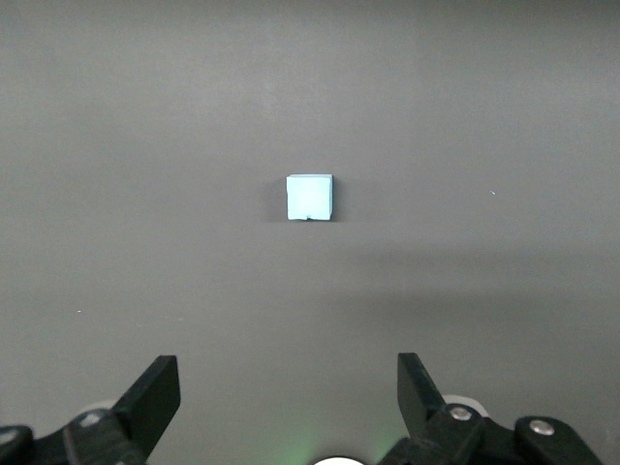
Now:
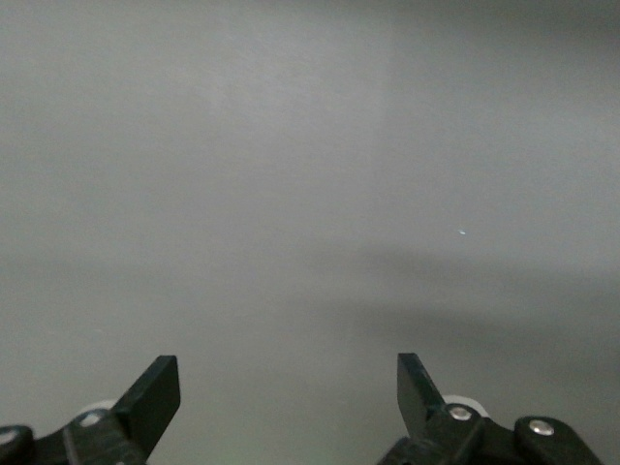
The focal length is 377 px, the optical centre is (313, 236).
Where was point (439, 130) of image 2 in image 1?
[464, 106]
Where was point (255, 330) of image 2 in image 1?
[319, 301]
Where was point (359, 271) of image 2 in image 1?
[407, 237]
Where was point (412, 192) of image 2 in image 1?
[446, 163]
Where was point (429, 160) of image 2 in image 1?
[458, 133]
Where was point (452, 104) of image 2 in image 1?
[473, 83]
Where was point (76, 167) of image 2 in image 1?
[149, 176]
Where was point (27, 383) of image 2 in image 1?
[121, 372]
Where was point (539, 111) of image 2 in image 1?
[549, 80]
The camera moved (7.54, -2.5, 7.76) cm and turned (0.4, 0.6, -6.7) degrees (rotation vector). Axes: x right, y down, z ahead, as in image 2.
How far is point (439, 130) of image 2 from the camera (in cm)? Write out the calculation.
Same point in image 1: (464, 106)
Lens distortion: small
Corrected for the turn = (464, 106) rotated by (-0.4, -0.6, 6.7) degrees = (473, 128)
Disparity in x = 473 - 439 = 34 px
Pixels from centre = 473 - 313 = 160 px
Depth = (focal length × move right - pixels from centre × move ahead) / disparity = (377 × 7.54 - 160 × 7.76) / 34 = (2842.58 - 1241.6) / 34 = 1600.98 / 34 = 47.1 cm
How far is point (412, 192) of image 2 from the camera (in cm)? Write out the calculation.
Same point in image 1: (446, 163)
Lens distortion: small
Corrected for the turn = (446, 163) rotated by (-0.4, -0.6, 6.7) degrees = (449, 182)
Disparity in x = 449 - 412 = 37 px
Pixels from centre = 449 - 313 = 136 px
Depth = (focal length × move right - pixels from centre × move ahead) / disparity = (377 × 7.54 - 136 × 7.76) / 37 = (2842.58 - 1055.36) / 37 = 1787.22 / 37 = 48.3 cm
